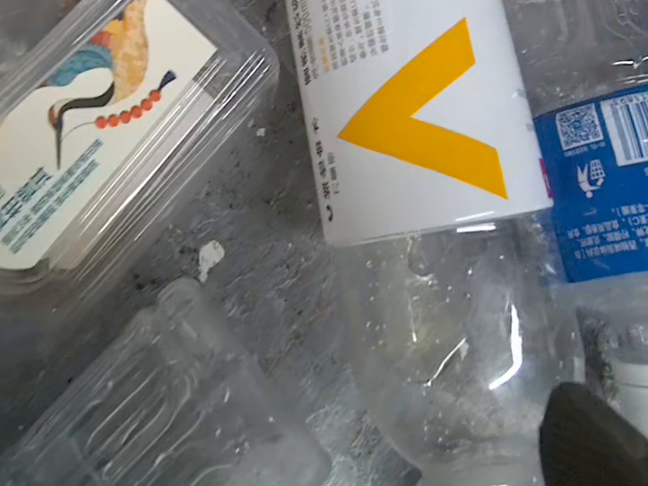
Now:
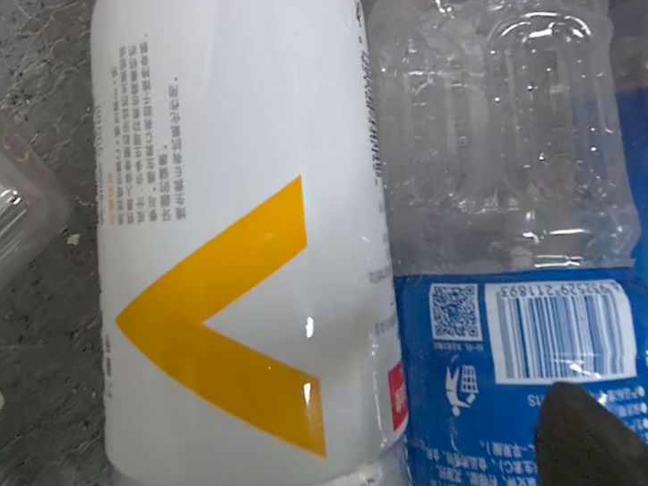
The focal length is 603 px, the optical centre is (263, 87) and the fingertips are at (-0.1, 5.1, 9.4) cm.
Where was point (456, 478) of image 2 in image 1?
[595, 241]
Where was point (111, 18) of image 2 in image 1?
out of view
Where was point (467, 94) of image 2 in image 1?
out of view
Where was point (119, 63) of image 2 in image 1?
out of view
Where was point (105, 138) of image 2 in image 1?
[312, 18]
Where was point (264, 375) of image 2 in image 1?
[459, 145]
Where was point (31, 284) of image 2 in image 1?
[234, 166]
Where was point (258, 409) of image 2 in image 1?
[458, 168]
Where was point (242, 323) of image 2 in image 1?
[439, 113]
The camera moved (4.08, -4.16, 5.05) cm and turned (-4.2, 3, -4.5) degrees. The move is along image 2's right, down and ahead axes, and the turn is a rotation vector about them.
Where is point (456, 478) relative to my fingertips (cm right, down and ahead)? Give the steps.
In image 1: (595, 241)
Lens distortion: small
Without the rotation = (595, 241) rotated by (4.2, -3, 4.5) degrees = (539, 214)
Disparity in y = 214 − 478 = -264 px
Pixels from centre = 214 − 87 = 127 px
Depth = (focal length × move down − pixels from centre × move ahead) / disparity = (603 × (-4.16) − 127 × 5.05) / (-264) = (-2508.48 − 641.35) / (-264) = -3149.83 / (-264) = 11.9 cm
Right of the camera ≈ 3.8 cm
Down from the camera ≈ 7.2 cm
Offset = (right, down, depth) − fingertips = (3.8, 7.2, 11.9) − (-0.1, 5.1, 9.4) = (3.9, 2.1, 2.5) cm
Between the fingers? no
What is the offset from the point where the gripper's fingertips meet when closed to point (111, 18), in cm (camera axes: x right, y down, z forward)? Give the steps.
In image 1: out of view, so can't triangulate
Depth by eye ≈ 12.9 cm
Right of the camera = (x − centre x) × depth / focal length = (111 − 263) × 12.9 / 603 = -3.3 cm
Down from the camera = (y − centre y) × depth / focal length = (18 − 87) × 12.9 / 603 = -1.5 cm
Offset = (right, down, depth) − fingertips = (-3.3, -1.5, 12.9) − (-0.1, 5.1, 9.4) = (-3.2, -6.6, 3.5) cm
Between the fingers? no
